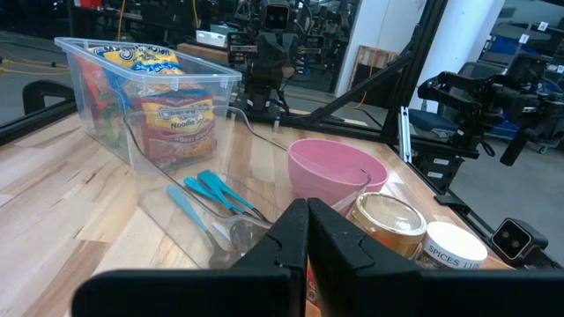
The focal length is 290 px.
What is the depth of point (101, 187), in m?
0.372
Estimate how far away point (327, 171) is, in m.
0.493
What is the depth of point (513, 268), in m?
0.386
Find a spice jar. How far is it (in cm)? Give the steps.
Position in the image: (382, 215)
Opposite edges: (356, 201), (420, 239)
Size in pixels = sqrt((420 - 356)**2 + (239 - 201)**2) = 74 px
True size ~ 5.6 cm
Distance from the camera = focal length * true size / size in pixels = 290 * 5.6 / 74 = 21.9 cm
